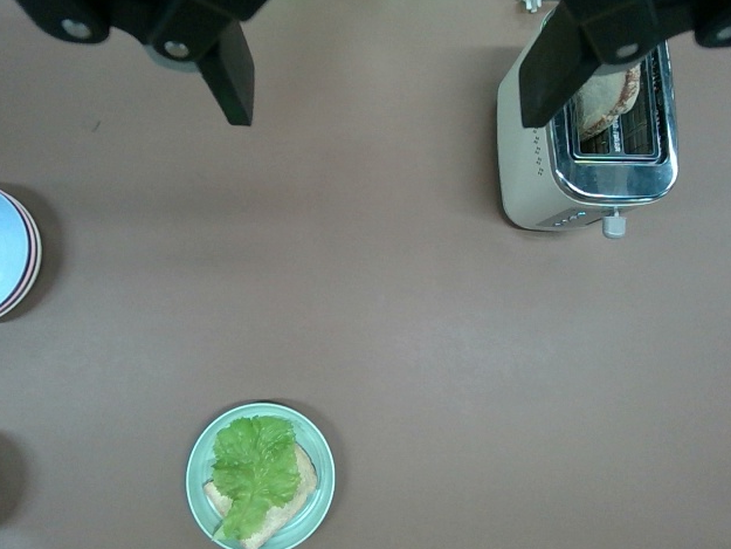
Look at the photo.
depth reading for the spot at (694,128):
70.3 centimeters
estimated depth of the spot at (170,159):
66.0 centimeters
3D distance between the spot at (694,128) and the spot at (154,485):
96.0 centimeters
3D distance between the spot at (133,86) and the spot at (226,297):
34.9 centimeters
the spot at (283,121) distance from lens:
67.3 centimeters
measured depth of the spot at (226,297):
64.8 centimeters
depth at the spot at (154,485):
62.4 centimeters
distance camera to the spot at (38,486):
61.6 centimeters
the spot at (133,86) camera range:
66.6 centimeters
